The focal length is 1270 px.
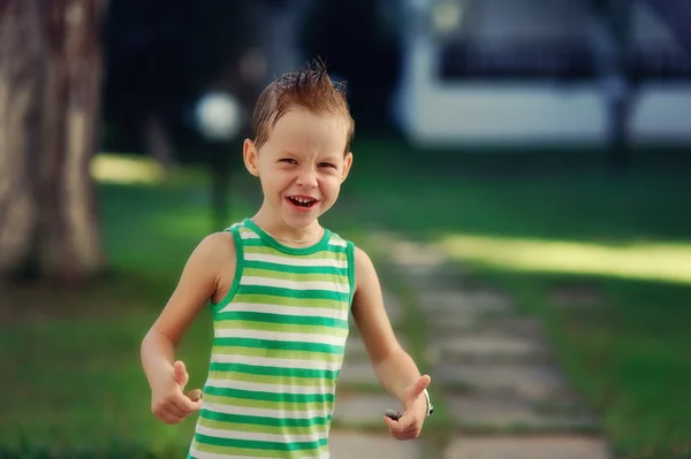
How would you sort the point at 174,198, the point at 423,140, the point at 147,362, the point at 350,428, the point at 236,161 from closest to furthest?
1. the point at 147,362
2. the point at 350,428
3. the point at 174,198
4. the point at 236,161
5. the point at 423,140

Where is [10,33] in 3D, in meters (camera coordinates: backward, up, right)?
(-8.69, 1.34, -2.28)

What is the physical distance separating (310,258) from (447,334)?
17.0 ft

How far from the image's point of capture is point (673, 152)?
24.0 metres

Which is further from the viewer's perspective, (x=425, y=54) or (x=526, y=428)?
(x=425, y=54)

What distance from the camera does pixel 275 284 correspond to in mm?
2631

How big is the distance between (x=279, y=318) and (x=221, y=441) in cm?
28

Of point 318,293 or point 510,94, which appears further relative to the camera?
point 510,94

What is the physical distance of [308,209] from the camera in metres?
2.63

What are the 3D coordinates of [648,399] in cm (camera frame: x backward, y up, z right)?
(-605, -81, 144)

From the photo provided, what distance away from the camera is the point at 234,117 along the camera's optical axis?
32.2 feet

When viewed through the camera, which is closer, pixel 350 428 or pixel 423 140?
pixel 350 428

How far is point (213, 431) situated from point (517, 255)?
862 cm

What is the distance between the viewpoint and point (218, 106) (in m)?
9.47

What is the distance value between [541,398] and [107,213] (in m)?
9.44

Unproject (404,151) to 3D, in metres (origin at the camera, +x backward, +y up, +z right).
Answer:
(-25.03, 1.54, 1.17)

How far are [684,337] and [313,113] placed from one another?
5.51 meters

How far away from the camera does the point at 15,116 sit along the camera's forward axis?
28.6 feet

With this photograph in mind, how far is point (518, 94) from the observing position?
27.6 meters

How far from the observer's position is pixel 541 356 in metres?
7.16

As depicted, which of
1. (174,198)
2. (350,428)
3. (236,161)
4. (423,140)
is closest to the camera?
(350,428)

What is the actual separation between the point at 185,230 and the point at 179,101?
624 cm

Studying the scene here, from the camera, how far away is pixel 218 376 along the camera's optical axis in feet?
8.64
